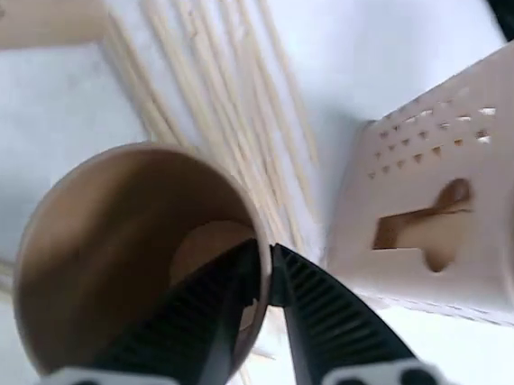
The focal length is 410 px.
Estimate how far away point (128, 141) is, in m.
0.260
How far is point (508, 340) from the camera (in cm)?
35.8
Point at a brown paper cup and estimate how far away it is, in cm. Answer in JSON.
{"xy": [146, 212], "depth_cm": 17.8}
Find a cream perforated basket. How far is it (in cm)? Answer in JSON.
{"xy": [453, 219], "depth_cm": 19.7}
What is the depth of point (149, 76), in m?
0.271
